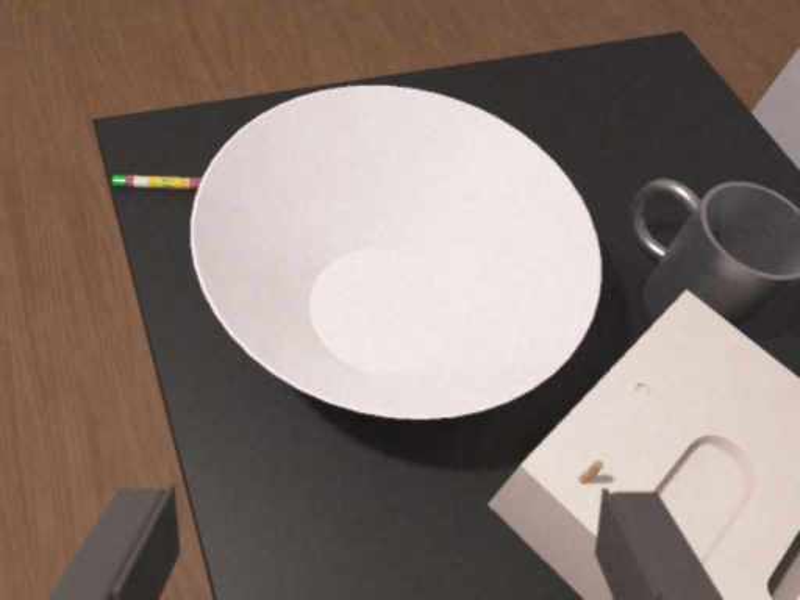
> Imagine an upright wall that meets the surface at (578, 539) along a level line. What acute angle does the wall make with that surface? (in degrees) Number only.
0
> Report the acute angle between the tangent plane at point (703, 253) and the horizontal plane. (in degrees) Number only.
89
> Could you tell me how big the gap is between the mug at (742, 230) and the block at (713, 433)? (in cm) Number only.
1.7
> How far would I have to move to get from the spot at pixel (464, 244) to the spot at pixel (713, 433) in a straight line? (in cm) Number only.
20.2
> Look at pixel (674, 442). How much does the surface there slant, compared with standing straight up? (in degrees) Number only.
90
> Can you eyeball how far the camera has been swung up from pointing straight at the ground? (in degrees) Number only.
34
